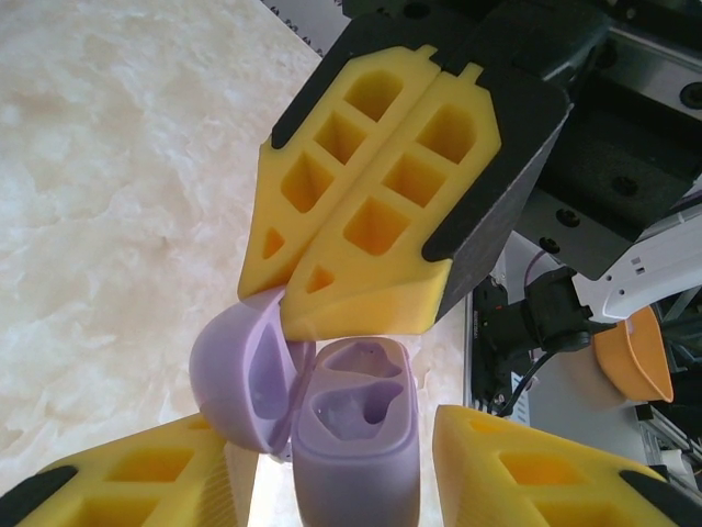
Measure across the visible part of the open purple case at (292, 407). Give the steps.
Real span ≈ 3.5 cm
Edge pixels: (200, 407), (416, 407)
Apparent span = 416 - 200 = 216 px
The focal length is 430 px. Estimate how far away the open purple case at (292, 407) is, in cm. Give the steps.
Distance from the camera = focal length * real span / apparent span = 430 * 3.5 / 216 = 7.0 cm
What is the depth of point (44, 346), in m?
0.252
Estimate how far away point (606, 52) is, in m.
0.091
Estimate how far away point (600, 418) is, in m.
0.701
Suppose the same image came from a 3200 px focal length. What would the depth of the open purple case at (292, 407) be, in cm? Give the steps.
Distance from the camera = focal length * real span / apparent span = 3200 * 3.5 / 216 = 51.9 cm
